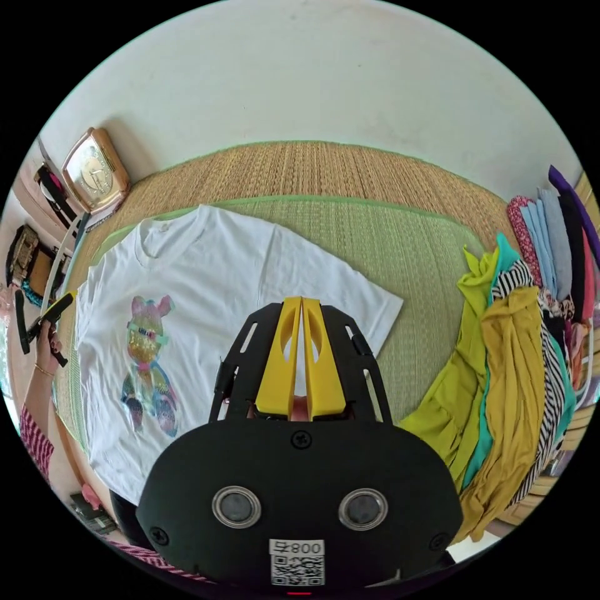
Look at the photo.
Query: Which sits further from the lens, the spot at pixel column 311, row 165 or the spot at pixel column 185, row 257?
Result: Measured from the camera, the farther of the spot at pixel column 185, row 257 and the spot at pixel column 311, row 165 is the spot at pixel column 311, row 165.
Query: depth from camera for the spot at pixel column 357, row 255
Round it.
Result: The depth of the spot at pixel column 357, row 255 is 0.29 m.
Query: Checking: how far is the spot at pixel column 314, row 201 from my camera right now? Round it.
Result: The camera depth at the spot at pixel column 314, row 201 is 0.33 m.
